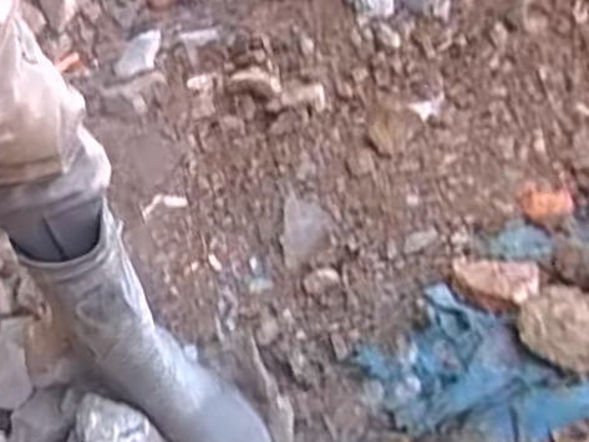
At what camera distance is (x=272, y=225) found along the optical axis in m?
1.020

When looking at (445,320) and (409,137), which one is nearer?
(445,320)

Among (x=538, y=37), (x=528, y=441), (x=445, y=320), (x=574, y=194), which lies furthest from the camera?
(x=538, y=37)

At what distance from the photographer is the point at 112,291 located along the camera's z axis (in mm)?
772

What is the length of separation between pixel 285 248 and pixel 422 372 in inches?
9.29

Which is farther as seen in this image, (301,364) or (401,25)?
(401,25)

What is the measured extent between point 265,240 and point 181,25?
0.403 meters

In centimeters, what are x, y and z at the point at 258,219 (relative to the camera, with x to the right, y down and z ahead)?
(-4.7, -0.1, 103.2)

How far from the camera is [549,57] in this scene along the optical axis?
1.044 metres

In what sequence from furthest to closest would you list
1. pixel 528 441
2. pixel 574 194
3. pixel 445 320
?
pixel 574 194 > pixel 445 320 > pixel 528 441

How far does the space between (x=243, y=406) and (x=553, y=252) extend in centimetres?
37.5

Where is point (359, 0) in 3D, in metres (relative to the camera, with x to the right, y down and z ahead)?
(0.080, -0.283, 1.101)

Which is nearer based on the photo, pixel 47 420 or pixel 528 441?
pixel 528 441

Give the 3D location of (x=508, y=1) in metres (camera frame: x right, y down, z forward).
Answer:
(0.259, -0.268, 1.079)

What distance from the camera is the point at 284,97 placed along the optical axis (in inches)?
41.94

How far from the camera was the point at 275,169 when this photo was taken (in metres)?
1.046

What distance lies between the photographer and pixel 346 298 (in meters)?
0.950

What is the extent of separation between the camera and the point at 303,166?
1.031 metres

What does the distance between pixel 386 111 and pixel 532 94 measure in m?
0.169

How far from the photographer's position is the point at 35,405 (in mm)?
932

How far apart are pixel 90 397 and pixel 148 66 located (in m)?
0.500

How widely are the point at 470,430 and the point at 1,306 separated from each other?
1.947 ft

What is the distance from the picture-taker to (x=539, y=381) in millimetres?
816
